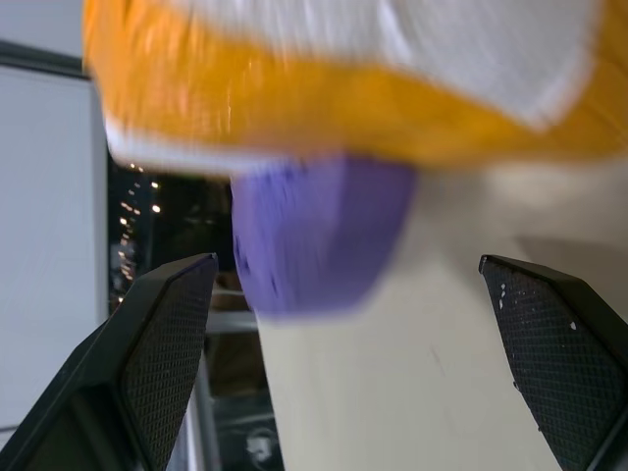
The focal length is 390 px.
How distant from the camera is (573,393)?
0.222ft

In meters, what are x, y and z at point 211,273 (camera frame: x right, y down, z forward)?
(-0.026, 0.009, 0.097)

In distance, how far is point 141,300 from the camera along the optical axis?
7.1 cm

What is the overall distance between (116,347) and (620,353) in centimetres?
8.0

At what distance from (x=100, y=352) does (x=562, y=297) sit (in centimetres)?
8.2

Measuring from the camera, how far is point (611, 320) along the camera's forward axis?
2.64 inches

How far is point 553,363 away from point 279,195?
0.10 m

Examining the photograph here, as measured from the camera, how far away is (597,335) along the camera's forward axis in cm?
6.4

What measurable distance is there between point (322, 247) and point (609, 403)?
0.10m

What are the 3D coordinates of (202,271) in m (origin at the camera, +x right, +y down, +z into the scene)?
(-0.026, 0.008, 0.091)

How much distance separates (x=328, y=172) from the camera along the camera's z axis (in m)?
0.14

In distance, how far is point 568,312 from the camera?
0.07 meters

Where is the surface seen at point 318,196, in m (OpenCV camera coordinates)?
(0.002, -0.015, 0.140)

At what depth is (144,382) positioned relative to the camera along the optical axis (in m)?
0.06

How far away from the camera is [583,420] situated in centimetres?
6.6

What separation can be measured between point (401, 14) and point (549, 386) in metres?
0.07

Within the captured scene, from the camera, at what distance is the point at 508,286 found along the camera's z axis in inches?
3.54
